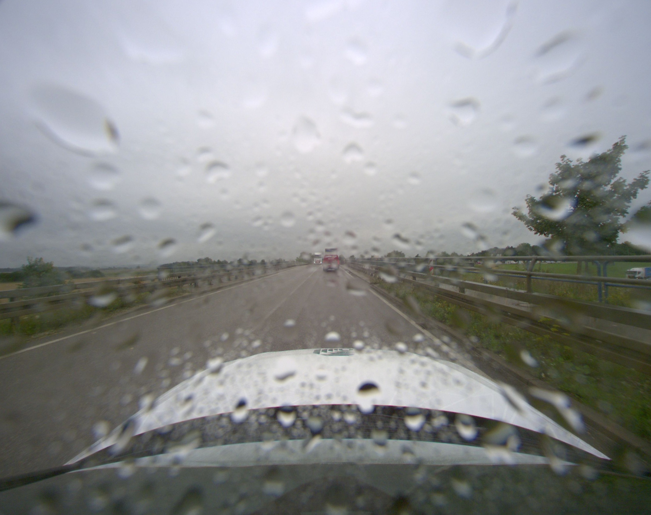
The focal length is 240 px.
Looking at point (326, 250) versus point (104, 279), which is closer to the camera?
point (104, 279)

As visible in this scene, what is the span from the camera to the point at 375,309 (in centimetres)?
689

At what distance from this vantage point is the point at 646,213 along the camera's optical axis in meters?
9.49

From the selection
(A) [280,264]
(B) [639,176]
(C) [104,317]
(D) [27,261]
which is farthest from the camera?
(A) [280,264]

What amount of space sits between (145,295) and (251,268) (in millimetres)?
14847

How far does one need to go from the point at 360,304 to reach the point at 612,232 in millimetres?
11334

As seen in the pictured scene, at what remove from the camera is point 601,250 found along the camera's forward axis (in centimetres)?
1051

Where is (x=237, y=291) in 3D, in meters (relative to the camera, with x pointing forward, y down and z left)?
(11.58, 1.65, 4.40)

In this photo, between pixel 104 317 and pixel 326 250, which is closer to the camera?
pixel 104 317

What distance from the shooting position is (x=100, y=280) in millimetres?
7441

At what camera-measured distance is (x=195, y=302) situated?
8.46 m

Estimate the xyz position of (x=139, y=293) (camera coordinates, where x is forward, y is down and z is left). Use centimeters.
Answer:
(819, 124, 641)

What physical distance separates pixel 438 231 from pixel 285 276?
12259mm

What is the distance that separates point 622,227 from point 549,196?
109 inches

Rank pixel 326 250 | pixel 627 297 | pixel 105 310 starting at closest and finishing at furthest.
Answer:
1. pixel 627 297
2. pixel 105 310
3. pixel 326 250

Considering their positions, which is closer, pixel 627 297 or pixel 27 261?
pixel 627 297

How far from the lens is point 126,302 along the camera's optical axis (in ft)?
25.0

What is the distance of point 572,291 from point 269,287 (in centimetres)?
1169

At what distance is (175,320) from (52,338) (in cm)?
213

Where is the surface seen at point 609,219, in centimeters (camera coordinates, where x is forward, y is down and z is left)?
(1067, -158, -1224)

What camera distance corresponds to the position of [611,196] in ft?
36.0

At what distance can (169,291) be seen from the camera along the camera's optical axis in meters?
10.3

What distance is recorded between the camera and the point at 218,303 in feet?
27.9
